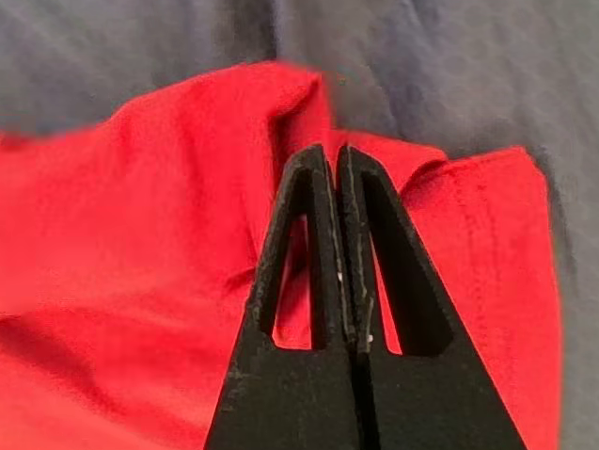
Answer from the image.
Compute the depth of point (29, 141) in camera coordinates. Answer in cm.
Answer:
19.1 cm
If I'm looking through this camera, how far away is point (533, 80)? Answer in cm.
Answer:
18.4 cm
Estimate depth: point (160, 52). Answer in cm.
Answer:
19.3 cm
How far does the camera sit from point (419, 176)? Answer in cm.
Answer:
17.2 cm
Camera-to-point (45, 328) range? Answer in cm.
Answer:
19.2 cm
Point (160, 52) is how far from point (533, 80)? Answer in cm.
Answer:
11.8 cm
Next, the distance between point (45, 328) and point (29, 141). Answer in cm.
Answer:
6.0 cm
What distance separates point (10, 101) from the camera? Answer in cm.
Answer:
20.2 cm
